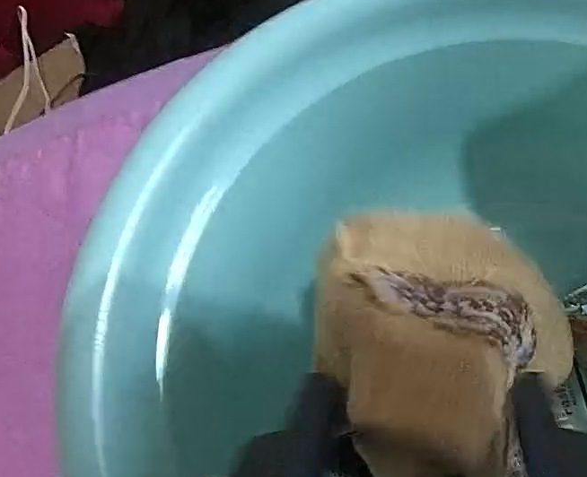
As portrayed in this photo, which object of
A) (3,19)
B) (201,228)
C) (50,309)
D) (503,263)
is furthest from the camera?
(3,19)

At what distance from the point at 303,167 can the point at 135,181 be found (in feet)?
0.206

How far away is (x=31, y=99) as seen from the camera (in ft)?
2.300

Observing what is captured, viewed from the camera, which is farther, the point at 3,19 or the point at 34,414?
the point at 3,19

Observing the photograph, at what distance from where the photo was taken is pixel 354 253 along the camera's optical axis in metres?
0.128

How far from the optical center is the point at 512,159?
211mm

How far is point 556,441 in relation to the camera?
3.35 inches

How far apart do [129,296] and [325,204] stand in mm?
85

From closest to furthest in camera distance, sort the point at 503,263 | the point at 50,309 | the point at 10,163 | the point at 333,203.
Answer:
the point at 503,263 < the point at 333,203 < the point at 50,309 < the point at 10,163

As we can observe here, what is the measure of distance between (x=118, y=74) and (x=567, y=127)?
0.589 m

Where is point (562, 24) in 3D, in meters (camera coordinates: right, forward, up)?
(0.096, 0.176, 0.081)

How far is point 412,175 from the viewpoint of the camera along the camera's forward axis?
0.210 meters

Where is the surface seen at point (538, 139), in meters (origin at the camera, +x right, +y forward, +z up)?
(0.098, 0.204, 0.041)

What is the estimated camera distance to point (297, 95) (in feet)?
0.577

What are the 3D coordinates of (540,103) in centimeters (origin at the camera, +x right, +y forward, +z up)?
(9.5, 19.6, 5.4)

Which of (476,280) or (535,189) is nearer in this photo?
(476,280)

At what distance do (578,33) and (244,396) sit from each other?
0.174 meters

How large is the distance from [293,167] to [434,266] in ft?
0.243

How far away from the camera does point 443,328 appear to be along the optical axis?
10.8 cm

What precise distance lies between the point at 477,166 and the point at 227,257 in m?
0.110

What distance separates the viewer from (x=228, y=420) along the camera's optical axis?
0.510 feet

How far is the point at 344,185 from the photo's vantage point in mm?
199
